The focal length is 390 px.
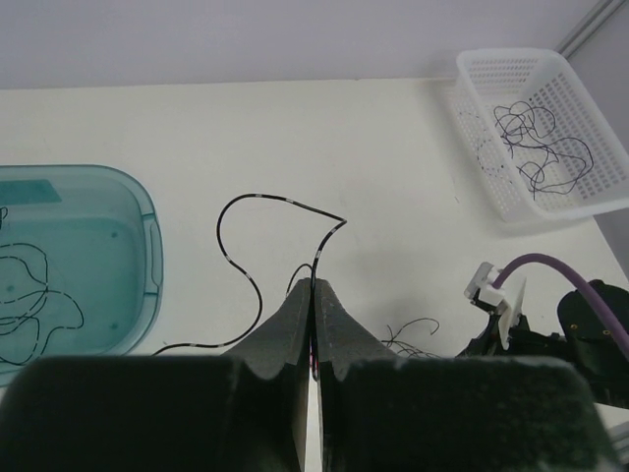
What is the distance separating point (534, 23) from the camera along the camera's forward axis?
2.431ft

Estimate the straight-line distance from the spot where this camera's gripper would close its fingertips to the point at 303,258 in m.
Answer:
0.437

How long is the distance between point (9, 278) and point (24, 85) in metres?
0.315

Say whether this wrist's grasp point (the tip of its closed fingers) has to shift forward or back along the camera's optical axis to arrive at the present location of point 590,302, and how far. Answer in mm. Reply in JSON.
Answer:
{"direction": "forward", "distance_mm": 151}

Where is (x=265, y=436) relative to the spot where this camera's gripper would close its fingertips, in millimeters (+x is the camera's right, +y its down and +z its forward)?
(-6, 12, -92)

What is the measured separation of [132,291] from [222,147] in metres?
0.269

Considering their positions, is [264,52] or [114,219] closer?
[114,219]

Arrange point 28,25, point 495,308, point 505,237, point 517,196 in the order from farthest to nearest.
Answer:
1. point 505,237
2. point 517,196
3. point 28,25
4. point 495,308

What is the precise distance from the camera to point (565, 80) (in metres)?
0.762

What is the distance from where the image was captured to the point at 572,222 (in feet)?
2.411

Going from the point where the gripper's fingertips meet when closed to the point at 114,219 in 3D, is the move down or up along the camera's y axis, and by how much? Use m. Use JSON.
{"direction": "up", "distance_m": 0.049}

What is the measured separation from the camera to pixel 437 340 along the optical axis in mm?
580

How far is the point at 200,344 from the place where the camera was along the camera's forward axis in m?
0.506

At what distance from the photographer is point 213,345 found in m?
0.508

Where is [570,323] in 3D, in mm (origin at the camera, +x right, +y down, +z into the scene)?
(209, 66, 314)

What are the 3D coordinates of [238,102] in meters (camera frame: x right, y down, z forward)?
(-0.137, -0.244, 0.674)

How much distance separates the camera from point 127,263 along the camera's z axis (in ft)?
1.723

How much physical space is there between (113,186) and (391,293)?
41.8cm

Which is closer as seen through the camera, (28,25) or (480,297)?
(480,297)

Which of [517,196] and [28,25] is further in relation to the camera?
[517,196]

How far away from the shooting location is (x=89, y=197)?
51.2cm

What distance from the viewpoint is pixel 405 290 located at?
0.601 m

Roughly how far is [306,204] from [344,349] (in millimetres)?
550

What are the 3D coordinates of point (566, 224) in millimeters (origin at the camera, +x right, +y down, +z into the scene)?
(477, -34, 730)

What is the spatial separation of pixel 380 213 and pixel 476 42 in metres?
0.416

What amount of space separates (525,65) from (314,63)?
43.3 cm

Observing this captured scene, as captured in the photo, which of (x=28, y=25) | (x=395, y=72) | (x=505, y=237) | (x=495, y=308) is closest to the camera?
(x=495, y=308)
